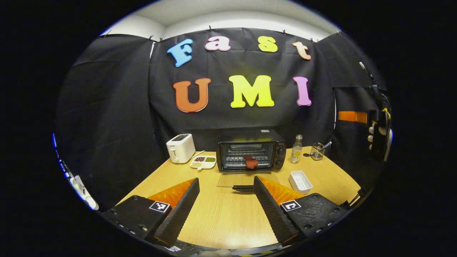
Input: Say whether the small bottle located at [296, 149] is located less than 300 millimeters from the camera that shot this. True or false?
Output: false
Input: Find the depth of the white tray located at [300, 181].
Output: 38.0 centimeters
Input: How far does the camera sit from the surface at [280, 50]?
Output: 64.6 centimeters
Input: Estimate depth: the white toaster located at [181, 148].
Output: 61.1 centimeters
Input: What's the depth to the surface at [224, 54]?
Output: 71.6 centimeters
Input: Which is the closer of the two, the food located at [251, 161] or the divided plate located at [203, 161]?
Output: the food
